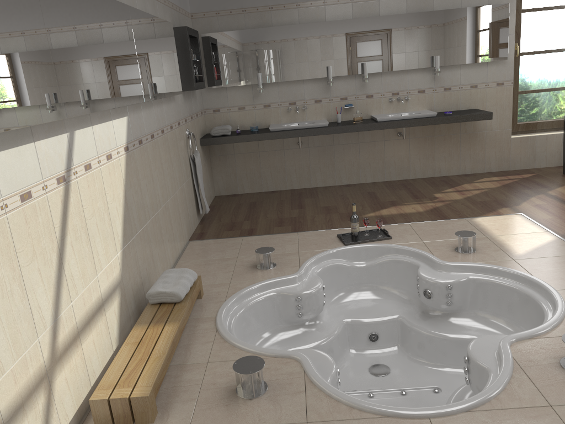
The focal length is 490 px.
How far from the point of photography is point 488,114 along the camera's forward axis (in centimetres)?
530

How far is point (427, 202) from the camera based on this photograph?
16.3 ft

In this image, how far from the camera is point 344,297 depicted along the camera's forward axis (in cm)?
389

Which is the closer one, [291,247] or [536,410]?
[536,410]

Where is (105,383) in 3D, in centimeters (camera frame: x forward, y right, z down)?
(220, -80, 77)

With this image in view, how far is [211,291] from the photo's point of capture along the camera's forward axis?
3378 millimetres

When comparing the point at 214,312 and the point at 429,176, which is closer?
the point at 214,312

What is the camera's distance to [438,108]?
19.0ft

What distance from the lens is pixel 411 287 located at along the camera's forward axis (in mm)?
3745

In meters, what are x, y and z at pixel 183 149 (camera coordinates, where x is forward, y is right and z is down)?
(4.61, -0.93, -0.59)

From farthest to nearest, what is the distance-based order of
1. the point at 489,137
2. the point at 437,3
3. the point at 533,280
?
the point at 489,137 → the point at 437,3 → the point at 533,280

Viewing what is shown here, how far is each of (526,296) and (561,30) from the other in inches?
162

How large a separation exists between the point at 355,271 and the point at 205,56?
124 inches

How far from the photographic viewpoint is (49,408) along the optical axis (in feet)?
6.37

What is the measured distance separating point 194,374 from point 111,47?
5.99 ft

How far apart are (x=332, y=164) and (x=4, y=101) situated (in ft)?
15.1

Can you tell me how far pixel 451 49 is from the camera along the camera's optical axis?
5516 mm

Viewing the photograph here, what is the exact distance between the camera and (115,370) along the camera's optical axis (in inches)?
90.3

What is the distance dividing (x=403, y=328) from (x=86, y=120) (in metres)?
2.54

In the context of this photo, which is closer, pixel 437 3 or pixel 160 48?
pixel 160 48

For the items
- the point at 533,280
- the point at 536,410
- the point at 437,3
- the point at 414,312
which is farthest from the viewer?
the point at 437,3

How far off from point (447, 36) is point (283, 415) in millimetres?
4783

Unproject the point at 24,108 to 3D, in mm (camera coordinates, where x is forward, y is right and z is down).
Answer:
(1788, -944, -378)
